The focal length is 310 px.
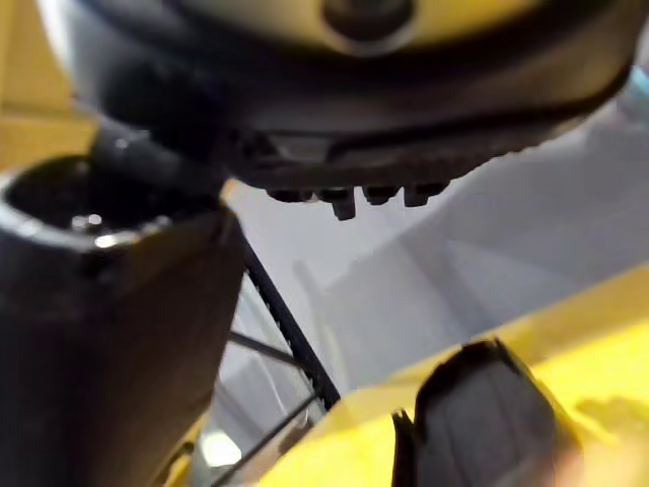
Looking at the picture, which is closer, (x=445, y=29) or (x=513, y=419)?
(x=445, y=29)

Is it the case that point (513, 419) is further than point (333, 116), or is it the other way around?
point (513, 419)

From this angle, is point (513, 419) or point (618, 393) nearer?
point (513, 419)

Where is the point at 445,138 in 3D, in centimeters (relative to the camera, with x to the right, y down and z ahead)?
(2.3, -2.2, 6.2)

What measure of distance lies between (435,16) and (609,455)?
25.1 centimetres

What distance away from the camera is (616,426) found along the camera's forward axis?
192mm

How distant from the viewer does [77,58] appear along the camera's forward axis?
4.5cm

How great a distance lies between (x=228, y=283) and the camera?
6.6cm

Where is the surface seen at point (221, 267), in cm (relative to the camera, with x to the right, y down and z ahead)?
(-2.2, 0.4, 6.2)

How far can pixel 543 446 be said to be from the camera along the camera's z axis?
0.377 feet

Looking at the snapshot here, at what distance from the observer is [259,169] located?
63 millimetres

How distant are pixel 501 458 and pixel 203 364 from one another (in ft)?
0.40

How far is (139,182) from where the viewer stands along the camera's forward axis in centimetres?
5.4

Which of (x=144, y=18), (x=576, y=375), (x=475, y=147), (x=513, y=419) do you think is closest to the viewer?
(x=144, y=18)

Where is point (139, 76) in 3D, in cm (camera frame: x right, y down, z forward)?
(-3.0, -2.7, 4.8)

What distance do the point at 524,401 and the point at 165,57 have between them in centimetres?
16.7

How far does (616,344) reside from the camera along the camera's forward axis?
0.897ft

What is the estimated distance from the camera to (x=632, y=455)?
0.17 m

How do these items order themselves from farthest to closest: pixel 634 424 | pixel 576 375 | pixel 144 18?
1. pixel 576 375
2. pixel 634 424
3. pixel 144 18

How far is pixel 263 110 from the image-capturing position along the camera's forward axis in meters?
0.05

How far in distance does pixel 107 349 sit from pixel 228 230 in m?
0.03

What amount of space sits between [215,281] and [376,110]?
0.04m

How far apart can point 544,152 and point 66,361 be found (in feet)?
3.01
